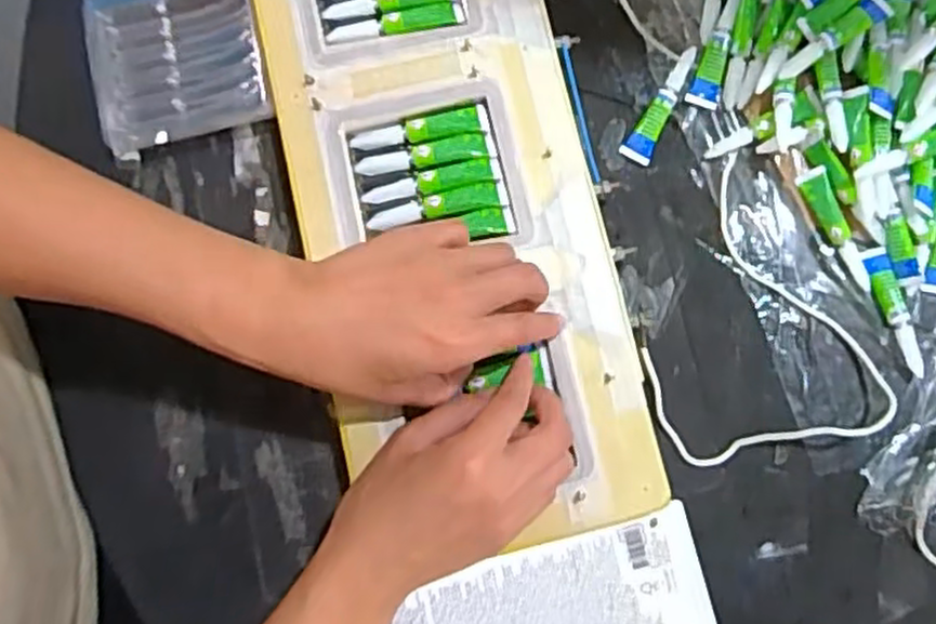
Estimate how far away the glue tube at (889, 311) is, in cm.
50.7
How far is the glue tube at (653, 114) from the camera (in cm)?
52.6
